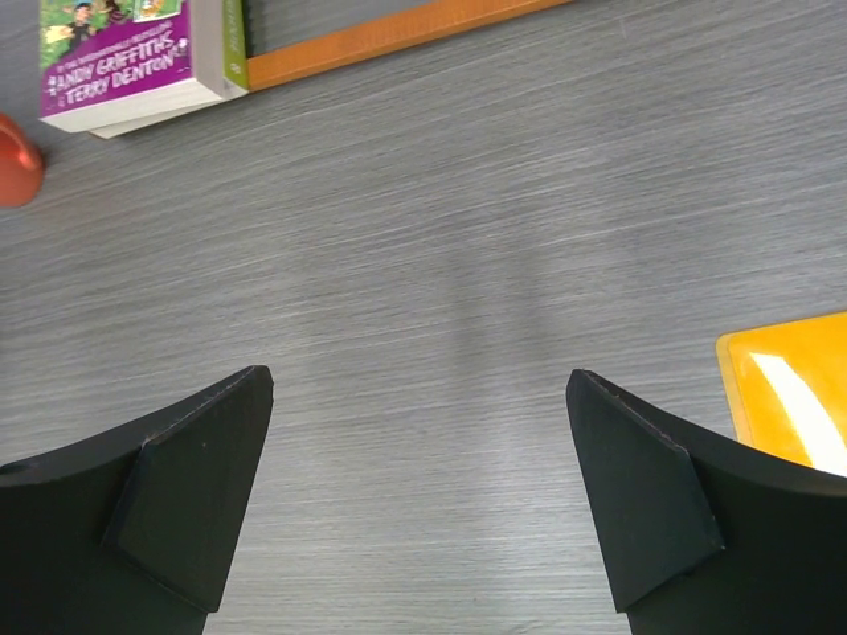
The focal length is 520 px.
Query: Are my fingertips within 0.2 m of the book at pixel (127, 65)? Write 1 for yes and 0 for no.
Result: 0
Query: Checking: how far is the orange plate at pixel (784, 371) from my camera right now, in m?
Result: ~0.269 m
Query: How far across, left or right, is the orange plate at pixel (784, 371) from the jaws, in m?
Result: 0.190 m right
